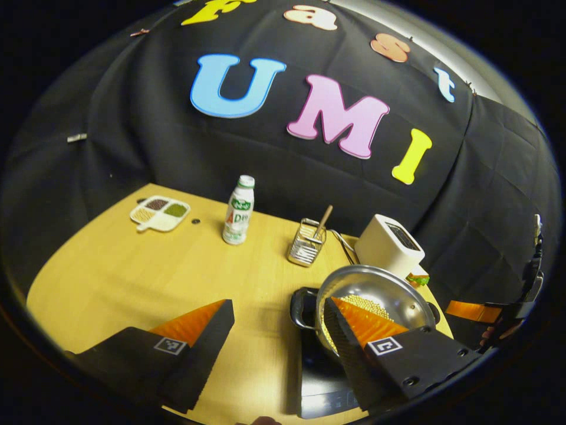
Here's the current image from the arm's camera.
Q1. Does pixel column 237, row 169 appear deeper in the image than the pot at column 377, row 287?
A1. Yes.

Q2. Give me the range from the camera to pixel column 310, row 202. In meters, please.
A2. About 0.780 meters.

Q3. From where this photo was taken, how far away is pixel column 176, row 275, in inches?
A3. About 13.2 inches.

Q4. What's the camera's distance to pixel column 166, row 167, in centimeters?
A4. About 62.2 centimeters.

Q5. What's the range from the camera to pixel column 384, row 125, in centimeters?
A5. About 60.4 centimeters.

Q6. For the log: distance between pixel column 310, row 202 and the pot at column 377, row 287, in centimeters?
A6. About 49.7 centimeters.

